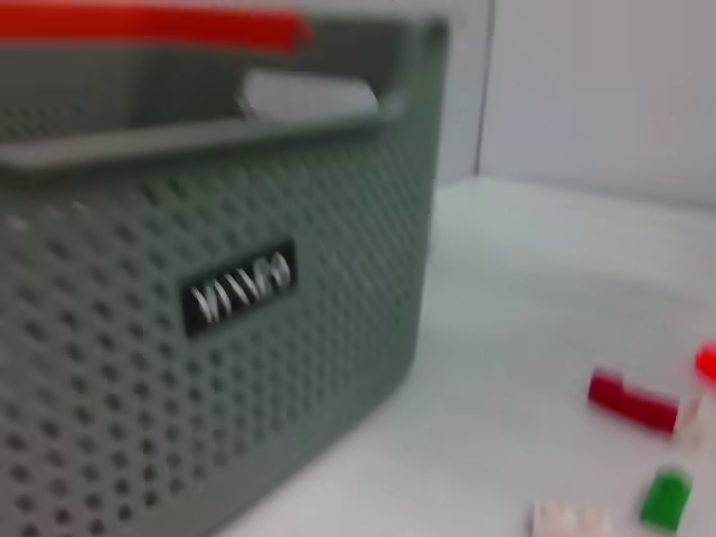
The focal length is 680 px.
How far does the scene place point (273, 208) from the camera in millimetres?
251

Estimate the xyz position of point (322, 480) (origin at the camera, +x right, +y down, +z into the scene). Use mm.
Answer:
(-13, 95, 314)

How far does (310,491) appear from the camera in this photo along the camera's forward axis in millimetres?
306

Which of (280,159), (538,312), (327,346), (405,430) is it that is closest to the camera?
(280,159)

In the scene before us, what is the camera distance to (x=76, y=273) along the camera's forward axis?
195mm

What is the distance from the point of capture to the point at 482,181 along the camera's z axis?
0.914 metres

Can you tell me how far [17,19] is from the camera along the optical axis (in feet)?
1.329

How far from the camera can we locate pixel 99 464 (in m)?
0.217

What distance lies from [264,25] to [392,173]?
0.595 ft

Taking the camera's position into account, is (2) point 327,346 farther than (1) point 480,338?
No

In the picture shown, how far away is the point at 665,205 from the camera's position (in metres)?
0.841

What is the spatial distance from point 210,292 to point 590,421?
0.777ft

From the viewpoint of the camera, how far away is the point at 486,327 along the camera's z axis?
0.480 metres

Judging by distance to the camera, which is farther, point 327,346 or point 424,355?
point 424,355

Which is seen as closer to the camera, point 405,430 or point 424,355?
point 405,430

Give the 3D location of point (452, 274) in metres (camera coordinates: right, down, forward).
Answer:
(0.086, 0.001, 0.576)

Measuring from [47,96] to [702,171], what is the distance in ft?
2.348

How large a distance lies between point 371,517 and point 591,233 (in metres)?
0.501

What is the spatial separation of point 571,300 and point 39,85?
1.324 feet

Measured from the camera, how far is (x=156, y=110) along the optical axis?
483mm

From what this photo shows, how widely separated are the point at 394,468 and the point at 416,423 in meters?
0.042

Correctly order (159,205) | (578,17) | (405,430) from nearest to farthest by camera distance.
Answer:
(159,205), (405,430), (578,17)

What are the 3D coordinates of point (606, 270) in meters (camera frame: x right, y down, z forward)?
(0.226, -0.002, 0.606)
